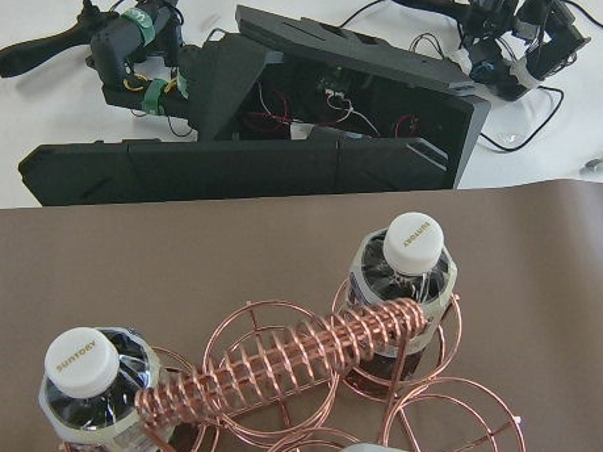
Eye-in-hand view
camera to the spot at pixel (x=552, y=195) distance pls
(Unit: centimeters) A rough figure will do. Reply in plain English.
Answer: The spot at pixel (x=552, y=195) sits 57 centimeters from the camera.
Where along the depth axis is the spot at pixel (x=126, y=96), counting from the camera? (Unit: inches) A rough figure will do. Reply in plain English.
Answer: The estimated depth of the spot at pixel (x=126, y=96) from the camera is 27 inches.
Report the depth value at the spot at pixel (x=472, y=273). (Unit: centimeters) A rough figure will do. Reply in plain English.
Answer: The spot at pixel (x=472, y=273) sits 54 centimeters from the camera.
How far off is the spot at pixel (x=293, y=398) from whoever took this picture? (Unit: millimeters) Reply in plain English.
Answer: The spot at pixel (x=293, y=398) has a depth from the camera of 499 millimeters.
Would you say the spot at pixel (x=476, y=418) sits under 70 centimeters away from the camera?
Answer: yep
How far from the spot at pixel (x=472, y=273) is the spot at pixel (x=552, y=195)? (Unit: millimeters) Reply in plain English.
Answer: Taking depth into account, the spot at pixel (x=552, y=195) and the spot at pixel (x=472, y=273) are 116 millimeters apart.
